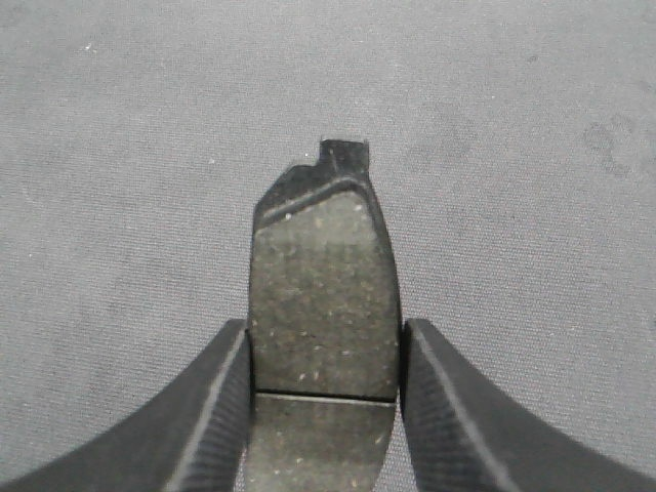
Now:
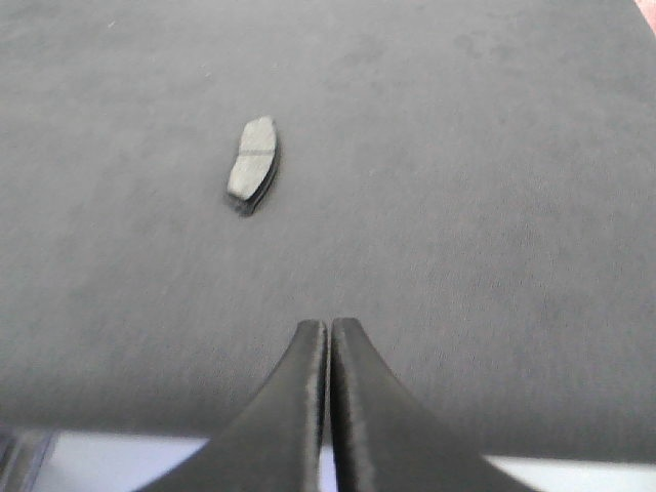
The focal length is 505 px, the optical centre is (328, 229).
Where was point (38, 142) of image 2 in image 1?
out of view
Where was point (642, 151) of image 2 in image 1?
out of view
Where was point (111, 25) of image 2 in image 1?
[89, 48]
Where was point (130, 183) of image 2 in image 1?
[89, 367]
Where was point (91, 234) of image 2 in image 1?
[31, 459]
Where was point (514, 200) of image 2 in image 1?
out of view
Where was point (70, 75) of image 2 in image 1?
[28, 139]
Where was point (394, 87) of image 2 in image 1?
[483, 223]
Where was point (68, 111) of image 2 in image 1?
[19, 209]
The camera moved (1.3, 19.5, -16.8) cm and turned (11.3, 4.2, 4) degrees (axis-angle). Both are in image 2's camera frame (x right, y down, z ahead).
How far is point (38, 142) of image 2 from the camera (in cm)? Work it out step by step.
Match in image 1: out of view, so can't triangulate
Estimated depth ~ 49.2 cm
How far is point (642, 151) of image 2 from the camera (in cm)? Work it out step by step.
Match in image 1: out of view, so can't triangulate
Estimated depth ~ 41.6 cm
